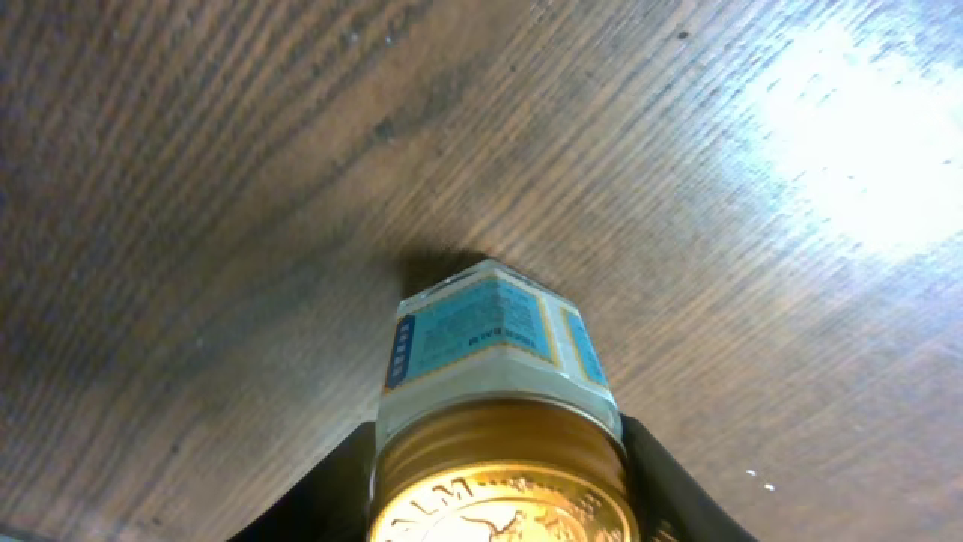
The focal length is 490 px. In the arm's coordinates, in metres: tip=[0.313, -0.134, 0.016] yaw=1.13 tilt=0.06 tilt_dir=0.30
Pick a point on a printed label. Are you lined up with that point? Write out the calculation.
Printed label: at (486, 316)
Where the gripper would land: (472, 365)
Error right in the image ≈ 0.002 m
Error up in the image ≈ 0.026 m
Image right, in the arm's axes = (cos(yaw), sin(yaw)) = (cos(1.13), sin(1.13)) = (0.427, 0.904)
Image up, in the arm's axes = (-sin(yaw), cos(yaw)) = (-0.904, 0.427)
Move = error right × image right + error up × image up = 0.002 × (0.427, 0.904) + 0.026 × (-0.904, 0.427) = (-0.023, 0.013) m
Goal = tip + move = (0.313, -0.134) + (-0.023, 0.013) = (0.290, -0.121) m
Distance to move = √((-0.023)² + 0.013²) = 0.026 m
Lined up (within 0.02 m)? 0.026 ≥ 0.02, so no
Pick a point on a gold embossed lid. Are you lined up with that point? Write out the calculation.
Gold embossed lid: at (503, 473)
Where the gripper would land: (472, 365)
Error right in the image ≈ 0.003 m
Error up in the image ≈ 0.020 m (as if seen from straight overhead; perspective puts the point's pixel below the landing spot)
Image right, in the arm's axes = (cos(yaw), sin(yaw)) = (cos(1.13), sin(1.13)) = (0.427, 0.904)
Image up, in the arm's axes = (-sin(yaw), cos(yaw)) = (-0.904, 0.427)
Move = error right × image right + error up × image up = 0.003 × (0.427, 0.904) + 0.020 × (-0.904, 0.427) = (-0.017, 0.011) m
Goal = tip + move = (0.313, -0.134) + (-0.017, 0.011) = (0.296, -0.123) m
Distance to move = √((-0.017)² + 0.011²) = 0.02025 m
Lined up (within 0.02 m)? 0.02025 ≥ 0.02, so no
